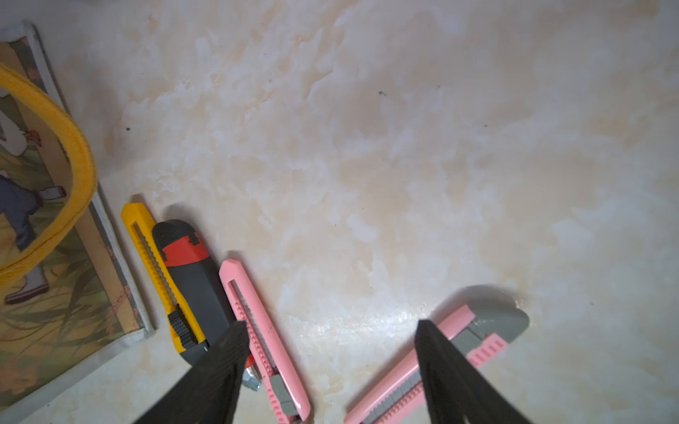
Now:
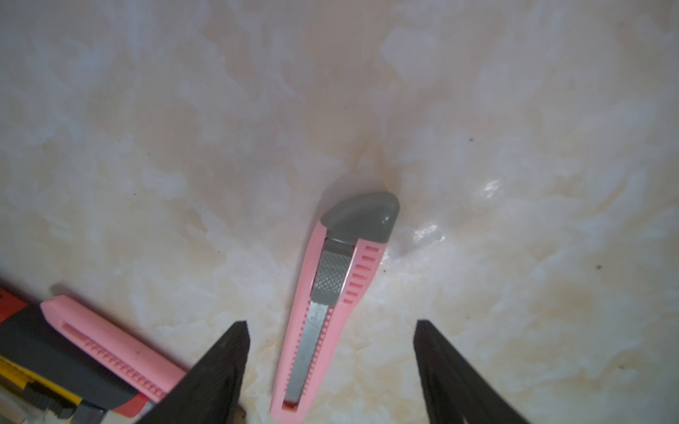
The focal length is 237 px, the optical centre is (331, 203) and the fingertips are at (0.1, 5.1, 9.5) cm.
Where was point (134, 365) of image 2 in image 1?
[265, 336]
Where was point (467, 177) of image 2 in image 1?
[578, 317]
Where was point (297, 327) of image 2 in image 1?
[405, 369]
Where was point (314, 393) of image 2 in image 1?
out of view
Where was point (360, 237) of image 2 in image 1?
[495, 332]
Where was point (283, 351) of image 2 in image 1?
[381, 381]
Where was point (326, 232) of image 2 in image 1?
[473, 317]
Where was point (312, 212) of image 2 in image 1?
[455, 294]
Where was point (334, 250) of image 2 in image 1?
[473, 331]
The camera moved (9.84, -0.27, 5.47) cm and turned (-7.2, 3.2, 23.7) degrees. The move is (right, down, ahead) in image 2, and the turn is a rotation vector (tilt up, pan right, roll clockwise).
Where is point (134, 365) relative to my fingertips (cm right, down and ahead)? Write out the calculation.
In image 1: (265, 336)
Lens distortion: small
Without the rotation = (265, 336) rotated by (7.2, -3.2, -23.7) degrees = (306, 318)
Shift in x = 306 - 134 = 172 px
Pixels from centre = 306 - 331 = -25 px
Depth = (focal length * move right - pixels from centre * move ahead) / shift = (237 * 9.84 - (-25) * 5.47) / 172 = (2332.08 - (-136.75)) / 172 = 2468.83 / 172 = 14.4 cm
Right of the camera ≈ -11.9 cm
Down from the camera ≈ 9.2 cm
Offset = (right, down, depth) - fingertips = (-11.9, 9.2, 14.4) - (0.1, 5.1, 9.5) = (-12.0, 4.1, 4.9) cm
Is that point where the fingertips would close? no
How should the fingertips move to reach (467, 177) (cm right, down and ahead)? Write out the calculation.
In image 1: (578, 317)
Lens distortion: small
Without the rotation = (578, 317) rotated by (7.2, -3.2, -23.7) degrees = (564, 182)
Shift in x = 564 - 467 = 97 px
Pixels from centre = 564 - 331 = 233 px
Depth = (focal length * move right - pixels from centre * move ahead) / shift = (237 * 9.84 - 233 * 5.47) / 97 = (2332.08 - 1274.51) / 97 = 1057.57 / 97 = 10.9 cm
Right of the camera = (x - centre x) * depth / focal length = (467 - 331) * 10.9 / 237 = 6.3 cm
Down from the camera = (y - centre y) * depth / focal length = (177 - 203) * 10.9 / 237 = -1.2 cm
Offset = (right, down, depth) - fingertips = (6.3, -1.2, 10.9) - (0.1, 5.1, 9.5) = (6.2, -6.3, 1.4) cm
Is that point where the fingertips would close? no
